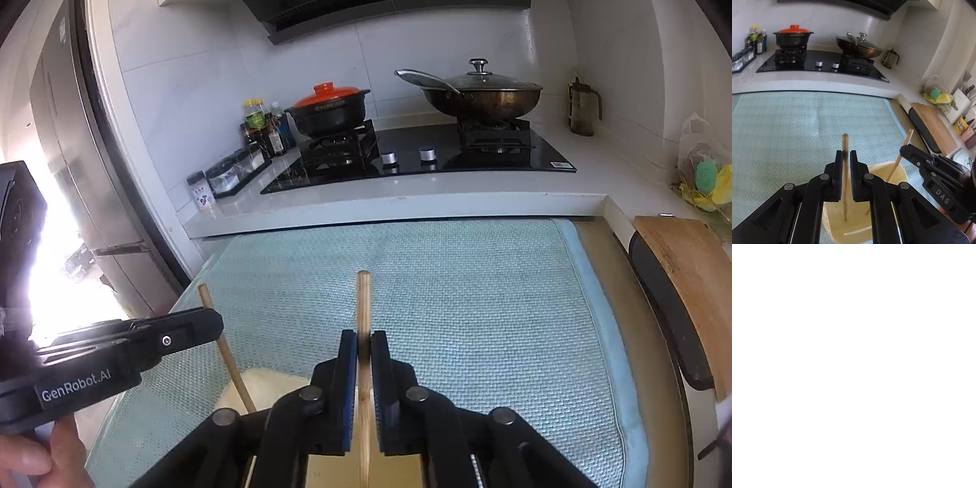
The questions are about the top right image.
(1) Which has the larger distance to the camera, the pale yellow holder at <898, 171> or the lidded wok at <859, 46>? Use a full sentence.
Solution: Of the pair the pale yellow holder at <898, 171> and the lidded wok at <859, 46>, the one farther out is the lidded wok.
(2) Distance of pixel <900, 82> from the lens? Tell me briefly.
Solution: Pixel <900, 82> has a depth from the camera of 77.3 centimetres.
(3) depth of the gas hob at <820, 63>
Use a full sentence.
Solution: The gas hob at <820, 63> is at a depth of 51.8 centimetres.
